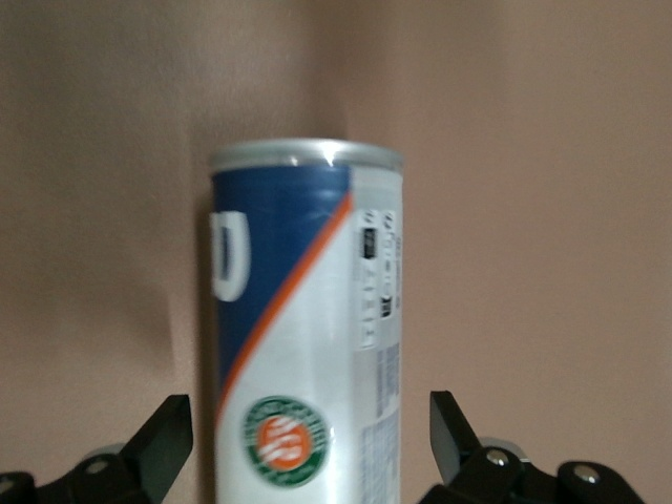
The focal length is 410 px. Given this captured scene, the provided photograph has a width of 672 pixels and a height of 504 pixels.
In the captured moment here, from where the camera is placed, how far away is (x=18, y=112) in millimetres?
161

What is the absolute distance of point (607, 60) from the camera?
0.283m

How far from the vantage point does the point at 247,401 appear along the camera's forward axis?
135mm

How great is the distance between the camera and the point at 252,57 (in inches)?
7.65

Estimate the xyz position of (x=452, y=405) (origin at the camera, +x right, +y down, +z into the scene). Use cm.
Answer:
(3.8, 5.1, 13.6)

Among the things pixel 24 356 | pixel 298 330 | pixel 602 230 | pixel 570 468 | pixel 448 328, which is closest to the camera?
pixel 570 468

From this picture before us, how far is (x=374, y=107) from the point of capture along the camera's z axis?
0.716ft

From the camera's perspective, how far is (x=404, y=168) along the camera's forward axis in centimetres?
22.6

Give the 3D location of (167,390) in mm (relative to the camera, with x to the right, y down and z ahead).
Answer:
(-78, 62, 184)

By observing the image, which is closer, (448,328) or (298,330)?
(298,330)

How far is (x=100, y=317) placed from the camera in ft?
0.570

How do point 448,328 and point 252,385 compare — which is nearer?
point 252,385

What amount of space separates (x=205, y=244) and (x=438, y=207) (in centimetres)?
13.0

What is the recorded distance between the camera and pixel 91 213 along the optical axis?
17.2 centimetres

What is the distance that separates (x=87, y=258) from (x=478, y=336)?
0.698 ft

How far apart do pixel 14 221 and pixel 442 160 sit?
208mm

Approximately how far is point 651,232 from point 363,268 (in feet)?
0.938

